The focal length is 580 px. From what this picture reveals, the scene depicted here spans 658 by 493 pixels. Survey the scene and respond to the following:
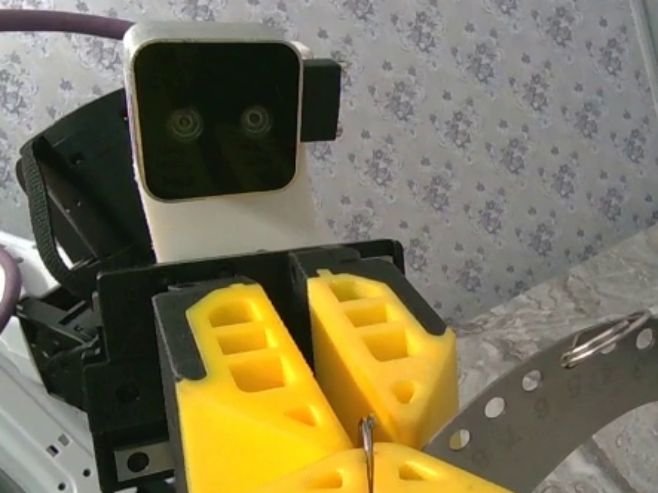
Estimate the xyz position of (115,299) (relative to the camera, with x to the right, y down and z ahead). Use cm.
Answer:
(-5.5, 1.4, 15.3)

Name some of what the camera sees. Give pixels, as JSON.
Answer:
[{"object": "keyring", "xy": [591, 348]}]

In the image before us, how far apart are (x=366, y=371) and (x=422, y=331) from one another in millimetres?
20

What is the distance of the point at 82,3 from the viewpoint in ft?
2.139

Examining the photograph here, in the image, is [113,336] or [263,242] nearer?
[113,336]

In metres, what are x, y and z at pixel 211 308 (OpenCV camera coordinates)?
(-0.027, 0.014, 0.136)

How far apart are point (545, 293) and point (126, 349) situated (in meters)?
0.669

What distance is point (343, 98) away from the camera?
0.719m

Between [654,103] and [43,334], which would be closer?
[43,334]

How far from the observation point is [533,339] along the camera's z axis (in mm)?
658

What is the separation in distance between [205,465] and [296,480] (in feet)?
0.106

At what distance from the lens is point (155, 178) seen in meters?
0.160

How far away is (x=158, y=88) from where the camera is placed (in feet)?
0.487

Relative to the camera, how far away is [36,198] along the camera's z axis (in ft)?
0.789

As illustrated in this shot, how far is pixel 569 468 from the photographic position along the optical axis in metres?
0.474

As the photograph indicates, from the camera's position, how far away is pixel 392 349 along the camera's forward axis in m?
0.127

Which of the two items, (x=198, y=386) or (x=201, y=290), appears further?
(x=201, y=290)

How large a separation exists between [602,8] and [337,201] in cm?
42.9
